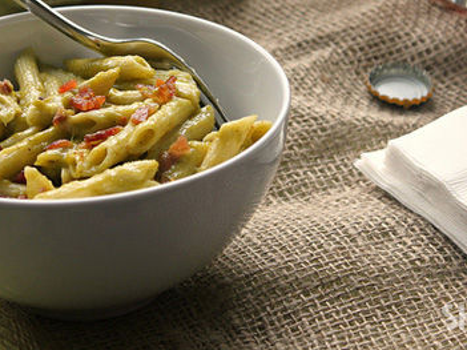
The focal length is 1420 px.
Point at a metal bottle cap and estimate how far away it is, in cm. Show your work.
Location: (399, 84)
Edges: (366, 79), (431, 89)
Size in pixels = √((431 − 366)² + (89 − 79)²) = 66 px
Real size ≈ 3.2 cm
Distance = focal length × real size ÷ size in pixels = 1420 × 3.2 ÷ 66 = 68.8 cm
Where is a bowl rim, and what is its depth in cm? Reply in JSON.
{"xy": [91, 200], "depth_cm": 45.2}
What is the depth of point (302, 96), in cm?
67.0
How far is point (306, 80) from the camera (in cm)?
68.3
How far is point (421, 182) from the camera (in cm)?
57.3
